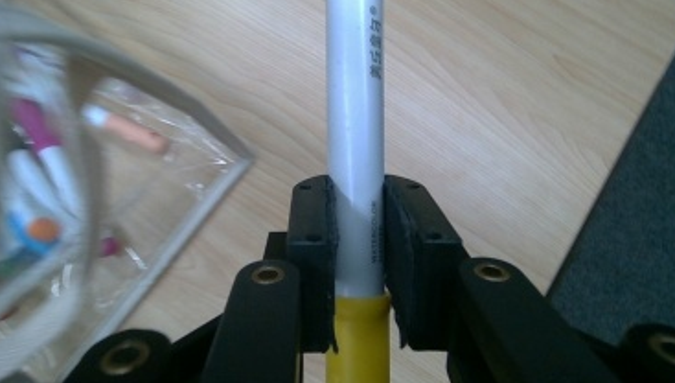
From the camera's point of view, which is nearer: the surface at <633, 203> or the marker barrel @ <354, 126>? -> The marker barrel @ <354, 126>
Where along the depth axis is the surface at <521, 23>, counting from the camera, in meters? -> 0.328 m
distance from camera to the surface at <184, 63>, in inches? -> 12.0 in
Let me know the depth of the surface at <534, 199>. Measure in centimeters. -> 30.2 cm
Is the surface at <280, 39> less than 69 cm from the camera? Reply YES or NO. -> YES
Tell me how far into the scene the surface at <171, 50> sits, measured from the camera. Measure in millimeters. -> 307 mm
